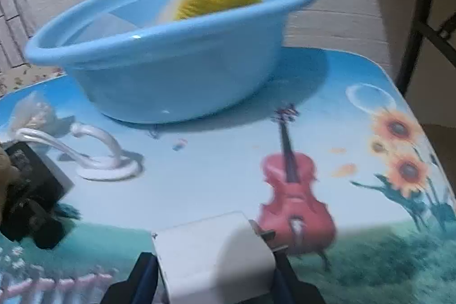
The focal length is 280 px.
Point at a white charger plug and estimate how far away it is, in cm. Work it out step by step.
Pixel: (214, 265)
Endpoints: (162, 277), (268, 247)
Size in pixels = √((268 - 162)² + (277 - 247)²) = 110 px
Real size ≈ 4.4 cm
Depth = focal length × real size / size in pixels = 280 × 4.4 / 110 = 11.2 cm
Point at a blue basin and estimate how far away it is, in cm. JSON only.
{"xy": [166, 63], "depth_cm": 15.2}
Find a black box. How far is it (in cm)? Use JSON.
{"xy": [36, 171], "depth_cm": 17.9}
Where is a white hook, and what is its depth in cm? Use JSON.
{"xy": [112, 166], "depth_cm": 19.0}
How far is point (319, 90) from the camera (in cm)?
22.9
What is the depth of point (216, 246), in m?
0.110
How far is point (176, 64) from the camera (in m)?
0.155
